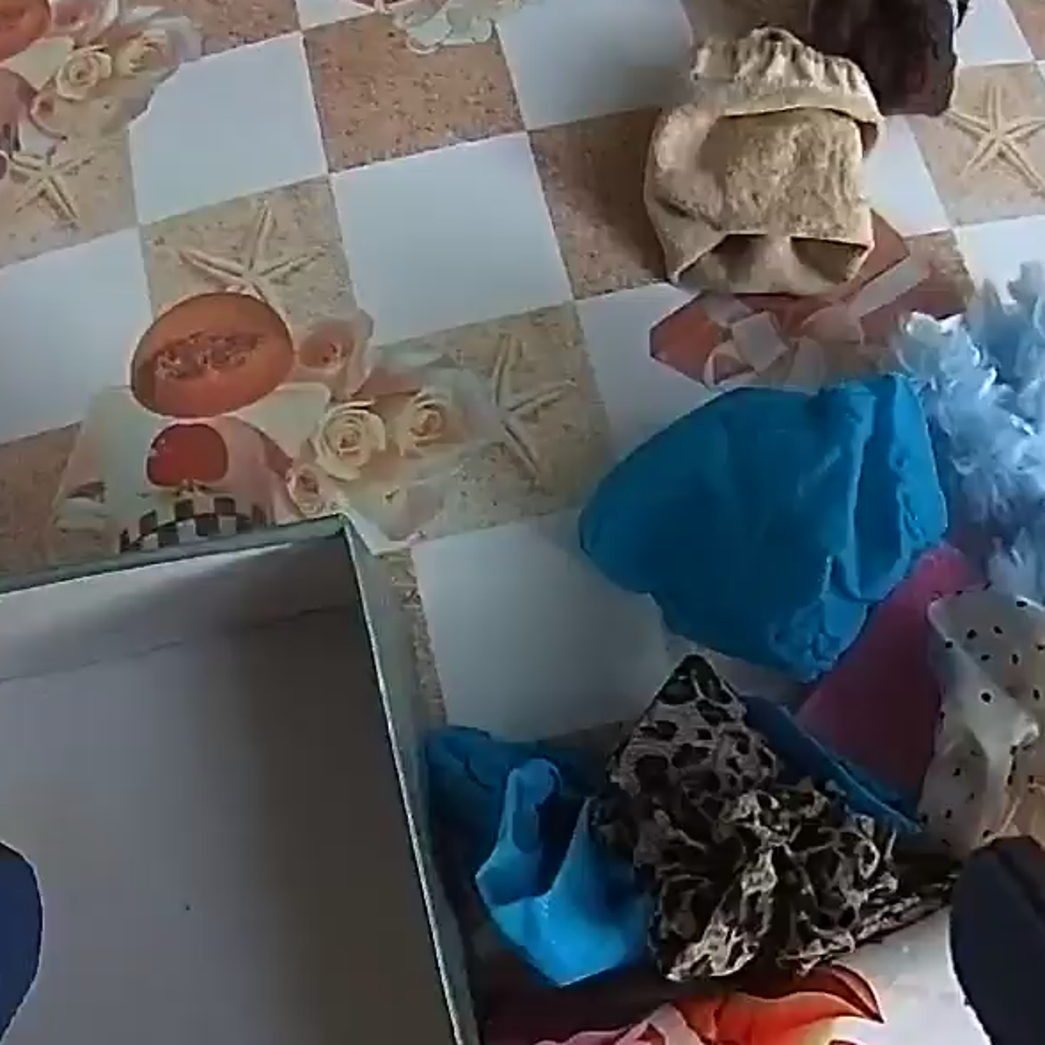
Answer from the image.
**Question:** To push the beige sock at column 762, row 190 aside, should the gripper travel along the left or right part of the frame?
**Answer:** right

**Question:** If the leopard scrunchie were slid straight up to the top edge of the photo, would it still be in the right half?
**Answer:** yes

**Question:** If you push the leopard scrunchie toward the centre of the photo, on which side of it are you, right or left?
**Answer:** right

**Question:** Starting a slow downward pan at the top of the picture, which would a viewer see before the other: the beige sock at column 762, row 190 or the brown sock at column 895, row 4?
**Answer:** the brown sock

